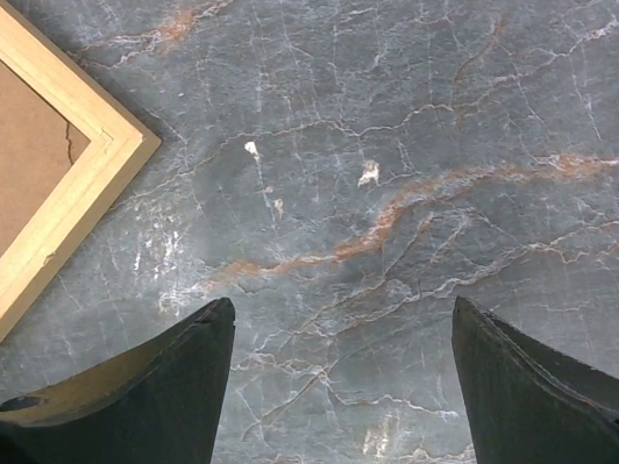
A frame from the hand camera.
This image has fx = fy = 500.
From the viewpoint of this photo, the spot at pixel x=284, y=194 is 20.3 centimetres away.
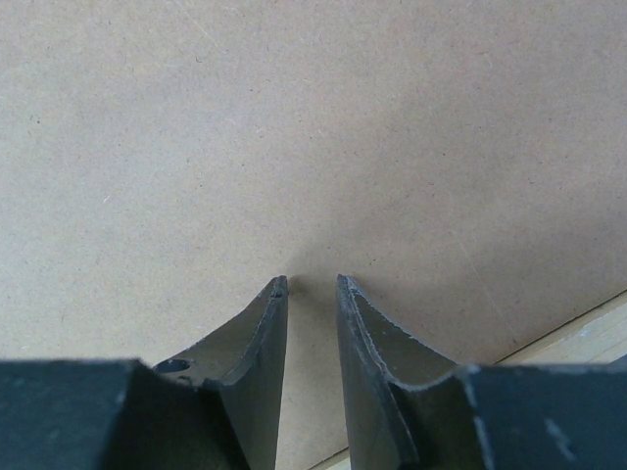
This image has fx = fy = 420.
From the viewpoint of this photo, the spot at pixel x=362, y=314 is 10.5 centimetres away.
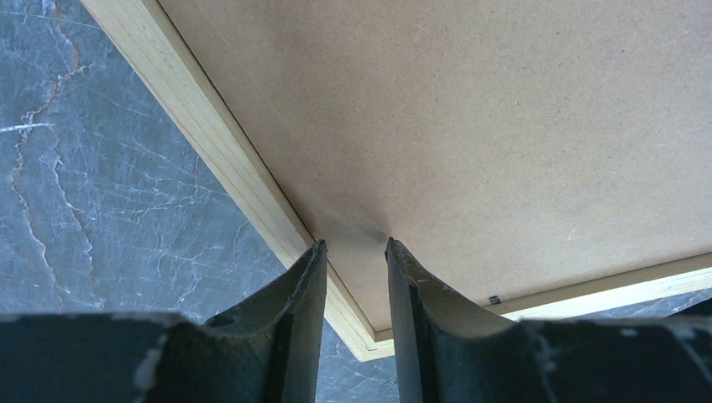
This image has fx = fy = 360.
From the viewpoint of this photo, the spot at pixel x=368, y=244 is 15.8 centimetres away.
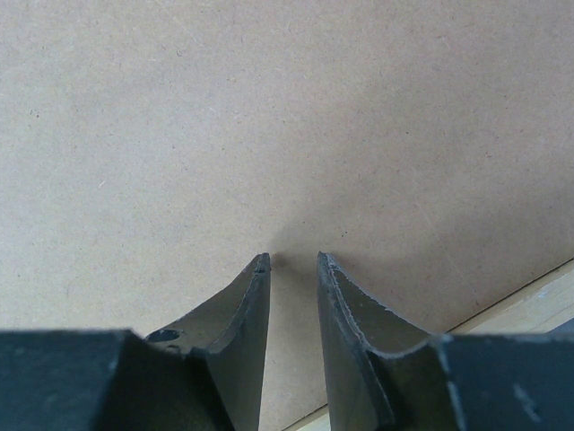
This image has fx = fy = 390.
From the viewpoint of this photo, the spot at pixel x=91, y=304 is 17.1 centimetres away.
